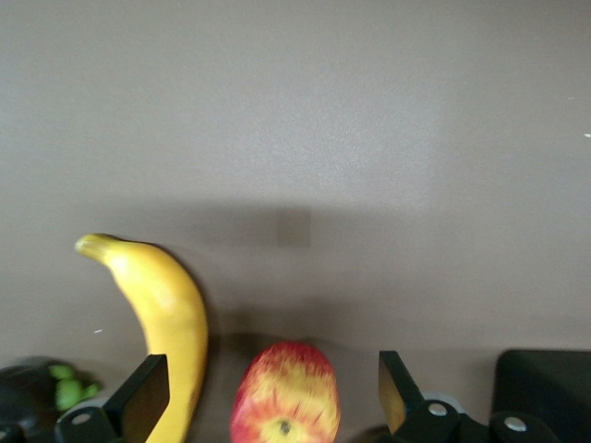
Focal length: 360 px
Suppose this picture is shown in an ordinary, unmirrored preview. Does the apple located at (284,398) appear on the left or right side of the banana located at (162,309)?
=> right
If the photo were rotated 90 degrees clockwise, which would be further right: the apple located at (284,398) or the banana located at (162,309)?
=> the banana
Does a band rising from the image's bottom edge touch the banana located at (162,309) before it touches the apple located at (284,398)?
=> no
